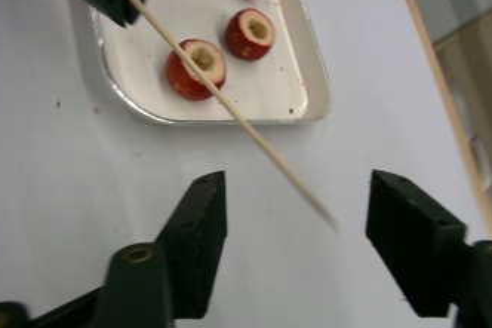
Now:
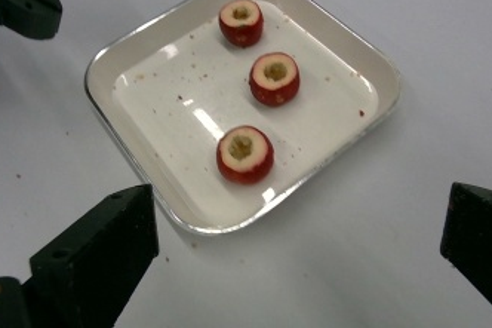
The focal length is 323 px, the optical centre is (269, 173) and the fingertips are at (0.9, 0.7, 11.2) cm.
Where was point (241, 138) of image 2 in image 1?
[206, 54]
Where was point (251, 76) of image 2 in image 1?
[237, 15]
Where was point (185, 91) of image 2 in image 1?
out of view
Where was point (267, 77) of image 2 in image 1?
[248, 28]
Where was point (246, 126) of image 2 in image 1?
[216, 48]
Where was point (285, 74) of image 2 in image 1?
[262, 38]
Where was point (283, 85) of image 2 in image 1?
[258, 43]
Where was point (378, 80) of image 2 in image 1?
[314, 98]
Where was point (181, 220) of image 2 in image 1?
[107, 72]
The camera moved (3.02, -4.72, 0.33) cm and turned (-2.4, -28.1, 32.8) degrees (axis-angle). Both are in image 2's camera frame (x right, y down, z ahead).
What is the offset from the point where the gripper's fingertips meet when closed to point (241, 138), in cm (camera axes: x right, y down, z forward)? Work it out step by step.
In image 1: (206, 54)
Lens distortion: small
Without the rotation = (206, 54) rotated by (2.4, 28.1, -32.8) degrees = (300, 50)
Disparity in y = 50 - 138 = -88 px
Pixels from centre = 50 - 173 = -123 px
Depth = (focal length * move down - pixels from centre * move ahead) / disparity = (323 * (-4.72) - (-123) * 0.33) / (-88) = (-1524.56 - (-40.59)) / (-88) = -1483.97 / (-88) = 16.9 cm
Right of the camera = (x - centre x) * depth / focal length = (241 - 269) * 16.9 / 323 = -1.5 cm
Down from the camera = (y - centre y) * depth / focal length = (138 - 173) * 16.9 / 323 = -1.8 cm
Offset = (right, down, depth) - fingertips = (-1.5, -1.8, 16.9) - (0.9, 0.7, 11.2) = (-2.4, -2.5, 5.7) cm
If I closed now, would that point be between the fingertips? no
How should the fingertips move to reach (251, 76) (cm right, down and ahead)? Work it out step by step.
In image 1: (237, 15)
Lens distortion: small
Without the rotation = (237, 15) rotated by (2.4, 28.1, -32.8) degrees = (303, -4)
Disparity in y = -4 - 76 = -80 px
Pixels from centre = -4 - 173 = -177 px
Depth = (focal length * move down - pixels from centre * move ahead) / disparity = (323 * (-4.72) - (-177) * 0.33) / (-80) = (-1524.56 - (-58.41)) / (-80) = -1466.15 / (-80) = 18.3 cm
Right of the camera = (x - centre x) * depth / focal length = (251 - 269) * 18.3 / 323 = -1.0 cm
Down from the camera = (y - centre y) * depth / focal length = (76 - 173) * 18.3 / 323 = -5.5 cm
Offset = (right, down, depth) - fingertips = (-1.0, -5.5, 18.3) - (0.9, 0.7, 11.2) = (-1.9, -6.2, 7.1) cm
If I closed now, would that point be between the fingertips? no
